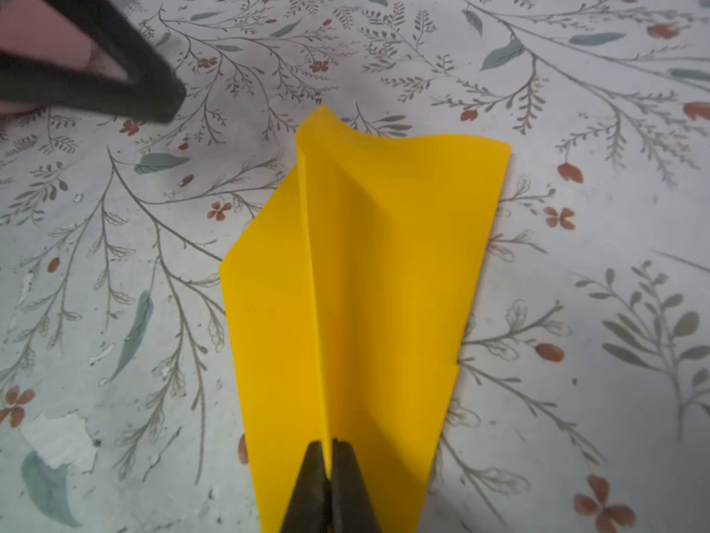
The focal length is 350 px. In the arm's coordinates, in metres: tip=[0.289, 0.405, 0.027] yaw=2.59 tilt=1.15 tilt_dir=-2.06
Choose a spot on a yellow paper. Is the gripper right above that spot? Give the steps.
Yellow paper: at (356, 341)
Going straight down, the gripper lands at: (332, 468)
Offset right in the picture ≈ 0.009 m
Offset up in the picture ≈ 0.035 m
Picture right, in the arm's axes = (cos(yaw), sin(yaw)) = (cos(2.59), sin(2.59)) = (-0.852, 0.524)
Picture up, in the arm's axes = (-sin(yaw), cos(yaw)) = (-0.524, -0.852)
Move = offset right × picture right + offset up × picture up = 0.009 × (-0.852, 0.524) + 0.035 × (-0.524, -0.852) = (-0.026, -0.025) m
Goal = tip + move = (0.289, 0.405) + (-0.026, -0.025) = (0.263, 0.380) m
Distance to move = √((-0.026)² + (-0.025)²) = 0.036 m
Lined up (within 0.02 m)? 0.036 ≥ 0.02, so no
